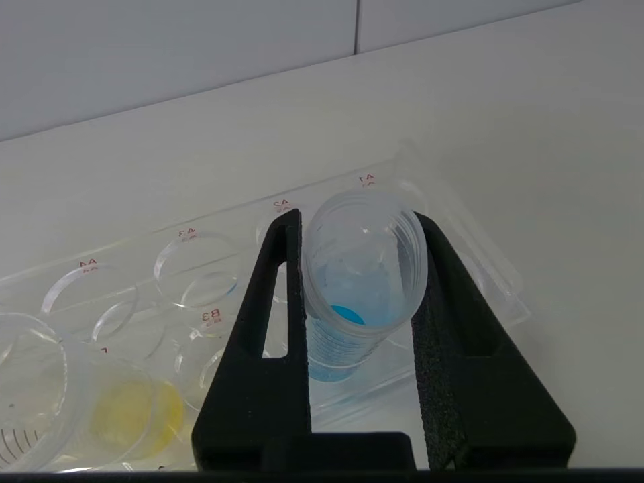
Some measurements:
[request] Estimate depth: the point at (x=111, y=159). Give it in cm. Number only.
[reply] 29.6
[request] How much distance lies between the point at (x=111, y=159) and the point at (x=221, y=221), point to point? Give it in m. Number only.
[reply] 0.100
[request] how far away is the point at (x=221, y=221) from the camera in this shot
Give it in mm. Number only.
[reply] 264
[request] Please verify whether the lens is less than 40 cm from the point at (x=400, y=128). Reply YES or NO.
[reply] YES
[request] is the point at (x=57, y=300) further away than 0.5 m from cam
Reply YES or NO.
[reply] NO
